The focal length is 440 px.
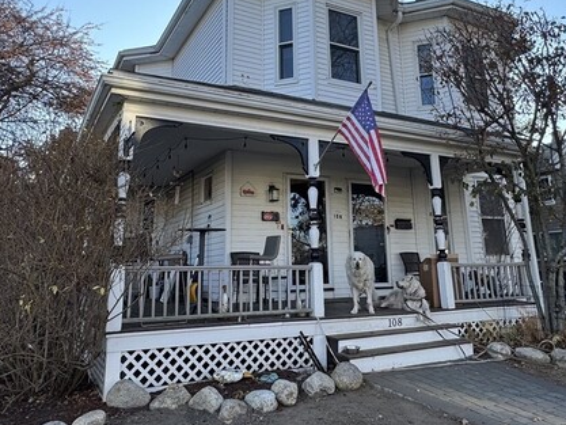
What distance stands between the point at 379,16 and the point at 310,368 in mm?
8218

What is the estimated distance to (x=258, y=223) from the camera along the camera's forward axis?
26.2ft

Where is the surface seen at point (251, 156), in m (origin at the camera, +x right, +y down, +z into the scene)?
(-0.54, -1.02, 8.09)

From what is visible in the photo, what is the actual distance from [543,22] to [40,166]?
23.5 ft

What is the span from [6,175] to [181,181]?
17.8 feet

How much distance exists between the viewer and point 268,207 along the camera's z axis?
26.5 ft

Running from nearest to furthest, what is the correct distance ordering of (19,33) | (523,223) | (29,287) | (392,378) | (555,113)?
1. (29,287)
2. (392,378)
3. (555,113)
4. (523,223)
5. (19,33)

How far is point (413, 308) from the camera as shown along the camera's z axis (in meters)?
6.61

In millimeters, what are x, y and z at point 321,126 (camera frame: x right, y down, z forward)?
(592, -1297, 6616)

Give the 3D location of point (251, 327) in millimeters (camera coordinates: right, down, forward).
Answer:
(-366, 1423, 5560)

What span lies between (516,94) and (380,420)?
5.37 meters

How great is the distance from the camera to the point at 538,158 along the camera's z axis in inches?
266

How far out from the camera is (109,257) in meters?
4.75

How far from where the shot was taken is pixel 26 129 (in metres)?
13.1

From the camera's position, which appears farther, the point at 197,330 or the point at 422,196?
the point at 422,196

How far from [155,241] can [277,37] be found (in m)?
5.44

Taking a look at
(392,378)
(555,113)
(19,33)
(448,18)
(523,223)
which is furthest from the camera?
(19,33)

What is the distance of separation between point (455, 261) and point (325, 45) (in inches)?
196

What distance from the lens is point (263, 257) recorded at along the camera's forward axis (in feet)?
22.1

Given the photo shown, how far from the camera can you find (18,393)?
4822mm

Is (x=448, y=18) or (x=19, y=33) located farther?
(x=19, y=33)

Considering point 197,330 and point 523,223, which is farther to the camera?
point 523,223

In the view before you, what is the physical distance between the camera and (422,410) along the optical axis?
13.7 ft
